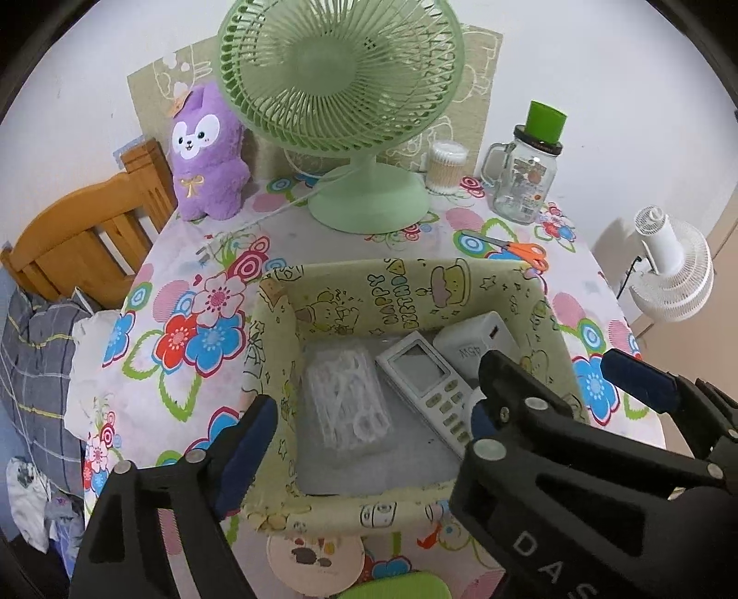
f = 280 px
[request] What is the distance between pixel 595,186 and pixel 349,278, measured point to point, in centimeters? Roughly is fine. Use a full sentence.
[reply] The real-world distance between pixel 595,186 and pixel 349,278 is approximately 64 cm.
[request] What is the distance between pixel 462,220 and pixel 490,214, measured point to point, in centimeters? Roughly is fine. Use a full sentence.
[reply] The real-world distance between pixel 462,220 and pixel 490,214 is approximately 6 cm.
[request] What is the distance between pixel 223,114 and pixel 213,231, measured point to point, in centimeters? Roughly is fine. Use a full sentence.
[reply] The real-world distance between pixel 223,114 and pixel 213,231 is approximately 18 cm.
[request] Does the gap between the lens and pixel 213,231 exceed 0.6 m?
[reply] no
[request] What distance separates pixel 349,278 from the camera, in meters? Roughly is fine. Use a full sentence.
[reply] Pixel 349,278 sits 0.19 m from the camera.
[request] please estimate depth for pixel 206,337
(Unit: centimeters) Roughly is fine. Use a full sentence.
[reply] From where the picture was taken, pixel 206,337 is about 26 cm away.
